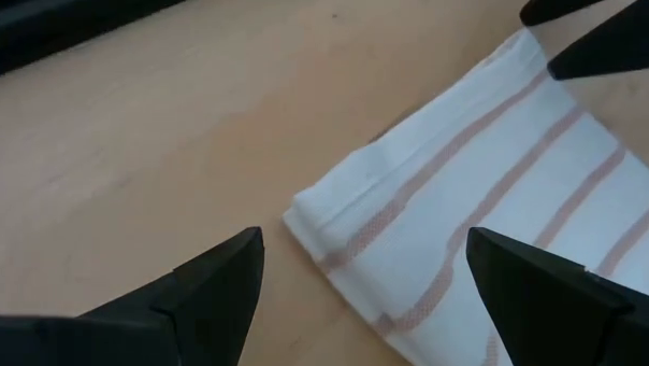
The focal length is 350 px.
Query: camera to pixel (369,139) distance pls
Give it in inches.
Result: 6.7
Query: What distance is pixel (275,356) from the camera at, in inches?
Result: 4.9
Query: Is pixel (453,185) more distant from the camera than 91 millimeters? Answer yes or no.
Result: yes
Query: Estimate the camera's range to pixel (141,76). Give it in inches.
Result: 6.0
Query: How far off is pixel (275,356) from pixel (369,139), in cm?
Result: 10.3
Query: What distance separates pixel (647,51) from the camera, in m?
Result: 0.154
